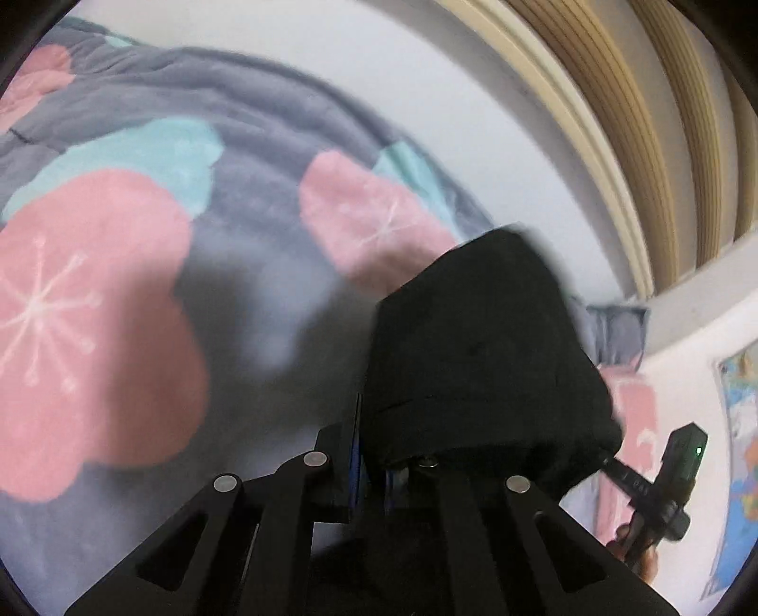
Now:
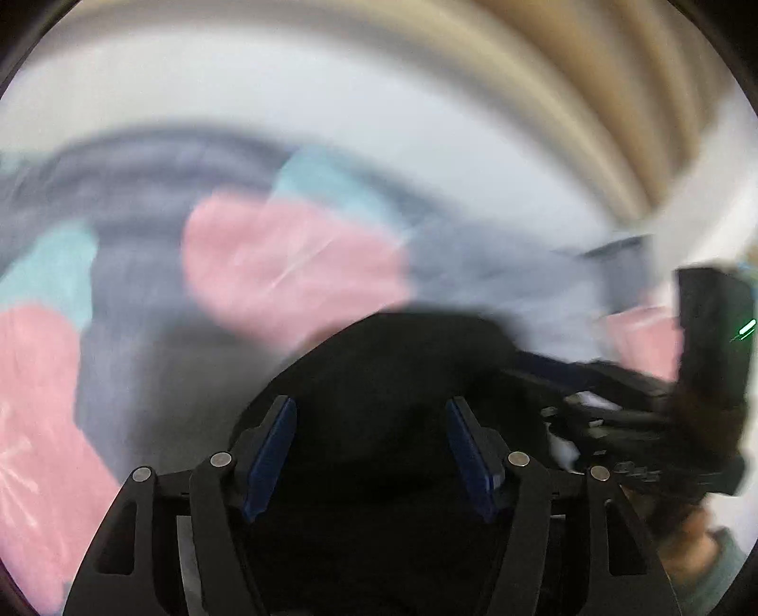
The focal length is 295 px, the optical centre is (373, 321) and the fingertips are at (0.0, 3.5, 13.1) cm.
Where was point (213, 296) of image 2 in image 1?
[322, 231]
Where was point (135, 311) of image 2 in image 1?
[253, 218]
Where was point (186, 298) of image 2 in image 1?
[299, 224]
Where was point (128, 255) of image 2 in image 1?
[252, 169]
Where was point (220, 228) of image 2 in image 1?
[336, 179]
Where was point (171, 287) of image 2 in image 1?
[288, 211]
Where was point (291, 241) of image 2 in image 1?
[386, 212]
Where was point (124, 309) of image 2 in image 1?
[242, 212]
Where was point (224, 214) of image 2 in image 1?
[342, 169]
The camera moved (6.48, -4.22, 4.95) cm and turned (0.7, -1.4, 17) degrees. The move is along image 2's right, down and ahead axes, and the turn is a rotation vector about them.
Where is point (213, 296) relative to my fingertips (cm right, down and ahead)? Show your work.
Match in image 1: (322, 231)
Lens distortion: too large to triangulate
Depth ≈ 20.6 cm
Right of the camera ≈ -12.5 cm
Down from the camera ≈ -2.0 cm
From the fingertips = (right, down, depth) - fingertips = (-12.5, -2.0, 20.6) - (0.0, 3.5, 13.1) = (-12.5, -5.5, 7.5) cm
Between the fingers? no
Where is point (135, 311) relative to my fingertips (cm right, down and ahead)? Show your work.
Match in image 1: (253, 218)
Lens distortion: too large to triangulate
Depth ≈ 16.4 cm
Right of the camera ≈ -17.5 cm
Down from the camera ≈ -0.8 cm
From the fingertips = (right, down, depth) - fingertips = (-17.5, -0.8, 16.4) - (0.0, 3.5, 13.1) = (-17.5, -4.3, 3.3) cm
Between the fingers? no
